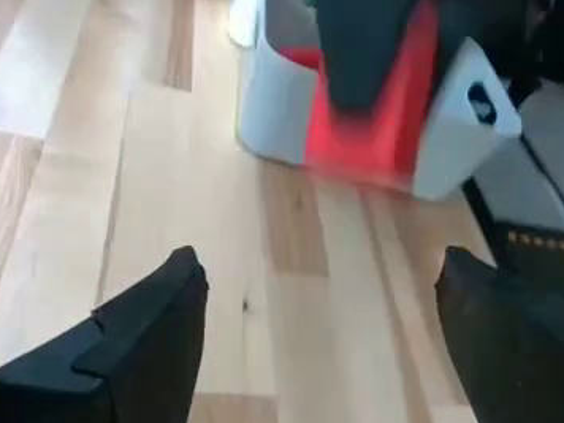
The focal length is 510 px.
Operator: For this frame, decide whether the end effector is aligned with the red block located at (x=373, y=149) to within 5 cm. True or false?
Robot: True.
Operator: Determine if the end effector, advanced 10 cm along its pointing direction, would still be short of the red block located at (x=373, y=149). True or false?
Robot: False.
